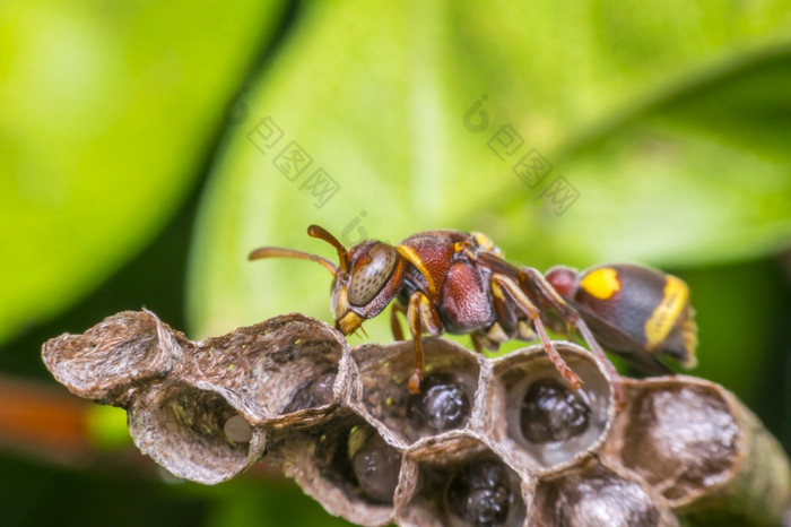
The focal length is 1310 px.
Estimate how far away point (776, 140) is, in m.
0.06
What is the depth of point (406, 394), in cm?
4.2
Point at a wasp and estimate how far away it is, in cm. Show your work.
Location: (500, 300)
Edges: (252, 259), (693, 327)
Span in the image = sqrt((693 - 252)**2 + (327 - 259)**2) = 446 px
Physical span ~ 1.6 cm
Depth = focal length * physical span / span in the image = 1310 * 1.6 / 446 = 4.7 cm
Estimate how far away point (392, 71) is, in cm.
5.7
